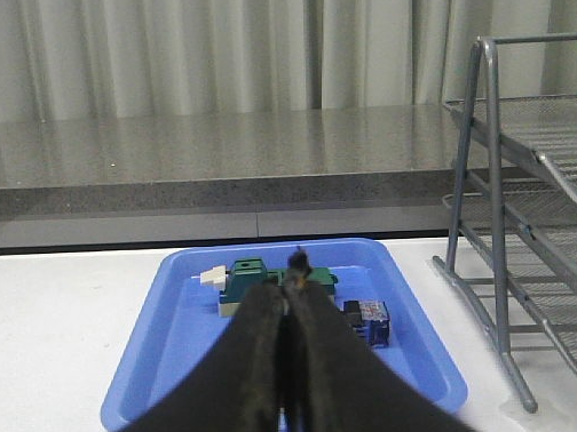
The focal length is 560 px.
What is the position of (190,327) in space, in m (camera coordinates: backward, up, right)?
(-0.556, -0.109, -0.096)

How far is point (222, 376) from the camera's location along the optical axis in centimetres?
8.2

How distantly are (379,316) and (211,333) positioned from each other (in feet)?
0.533

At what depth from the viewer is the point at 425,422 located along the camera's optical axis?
7.0 centimetres

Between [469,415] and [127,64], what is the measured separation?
3.506ft

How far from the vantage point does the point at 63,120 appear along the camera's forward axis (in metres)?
1.278

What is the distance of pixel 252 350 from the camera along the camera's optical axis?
0.091 m

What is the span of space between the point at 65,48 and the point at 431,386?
1134 mm

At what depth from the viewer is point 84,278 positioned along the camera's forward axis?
68.5cm

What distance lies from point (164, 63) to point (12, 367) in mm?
873

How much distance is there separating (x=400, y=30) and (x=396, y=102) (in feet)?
0.509

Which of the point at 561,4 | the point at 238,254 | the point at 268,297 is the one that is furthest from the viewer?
the point at 561,4

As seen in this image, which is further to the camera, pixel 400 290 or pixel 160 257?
pixel 160 257

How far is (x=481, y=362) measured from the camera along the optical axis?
48.9cm

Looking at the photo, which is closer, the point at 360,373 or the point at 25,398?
the point at 360,373

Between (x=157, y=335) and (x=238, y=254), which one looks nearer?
(x=157, y=335)

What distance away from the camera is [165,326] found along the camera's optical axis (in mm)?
546

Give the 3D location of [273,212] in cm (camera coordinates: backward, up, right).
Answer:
(-75.1, 0.5, -2.1)

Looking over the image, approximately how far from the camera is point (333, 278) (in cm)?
59.4

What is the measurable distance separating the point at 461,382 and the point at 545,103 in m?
0.400

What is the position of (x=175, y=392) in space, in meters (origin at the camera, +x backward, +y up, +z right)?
(-0.078, -0.024, -0.015)

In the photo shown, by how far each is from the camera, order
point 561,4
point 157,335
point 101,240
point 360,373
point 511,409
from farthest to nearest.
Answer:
1. point 561,4
2. point 101,240
3. point 157,335
4. point 511,409
5. point 360,373

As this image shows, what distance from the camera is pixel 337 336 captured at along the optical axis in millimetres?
94
